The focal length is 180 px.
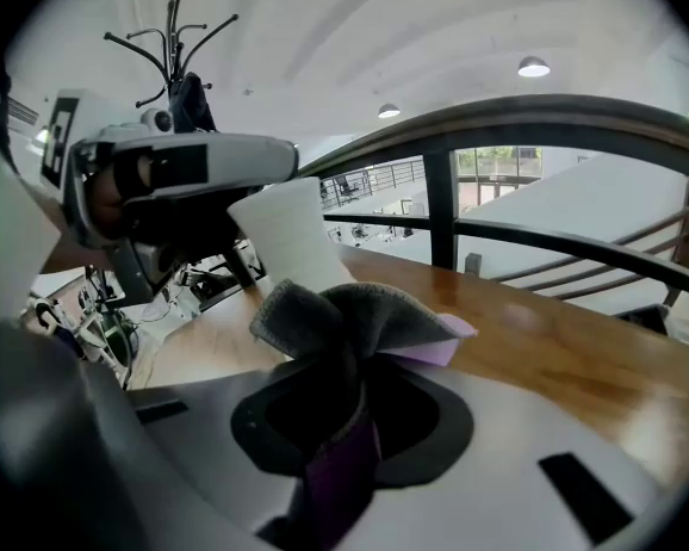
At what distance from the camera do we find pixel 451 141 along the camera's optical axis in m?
0.243

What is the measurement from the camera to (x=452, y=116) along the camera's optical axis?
21.1cm

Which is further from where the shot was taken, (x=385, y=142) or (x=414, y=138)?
(x=385, y=142)

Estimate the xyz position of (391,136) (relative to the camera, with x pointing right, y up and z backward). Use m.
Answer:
(0.099, 0.299, -0.319)

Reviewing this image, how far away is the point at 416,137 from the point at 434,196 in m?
0.135

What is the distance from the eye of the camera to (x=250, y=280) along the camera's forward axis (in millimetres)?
510

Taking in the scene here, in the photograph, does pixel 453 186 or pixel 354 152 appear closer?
pixel 453 186

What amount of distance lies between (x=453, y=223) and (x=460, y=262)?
1.857 m

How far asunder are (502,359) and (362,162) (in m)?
0.501

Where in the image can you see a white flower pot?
(283, 237)

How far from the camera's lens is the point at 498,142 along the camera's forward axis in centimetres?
18.6

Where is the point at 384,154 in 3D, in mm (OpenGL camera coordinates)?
(91, 283, -364)

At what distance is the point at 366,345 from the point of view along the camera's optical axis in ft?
0.330

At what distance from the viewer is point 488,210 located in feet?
4.458

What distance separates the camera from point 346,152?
0.444 m

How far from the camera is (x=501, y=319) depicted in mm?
194

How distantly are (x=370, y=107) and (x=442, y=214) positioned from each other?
5324 mm

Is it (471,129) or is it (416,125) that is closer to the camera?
(471,129)
